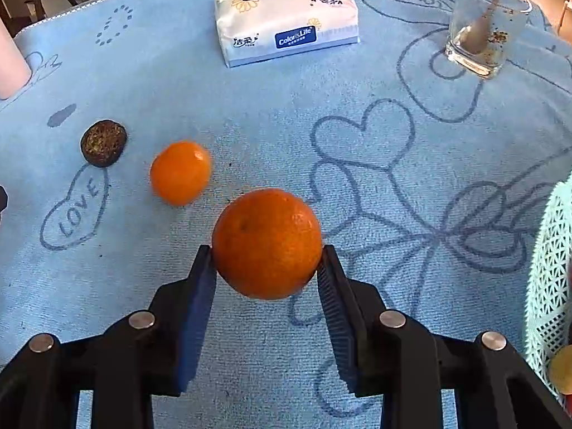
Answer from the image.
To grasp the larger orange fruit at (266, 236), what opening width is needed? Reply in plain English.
I'd estimate 3.6 centimeters.
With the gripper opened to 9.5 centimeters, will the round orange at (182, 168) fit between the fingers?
Yes
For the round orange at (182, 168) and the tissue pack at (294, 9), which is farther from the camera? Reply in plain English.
The tissue pack is more distant.
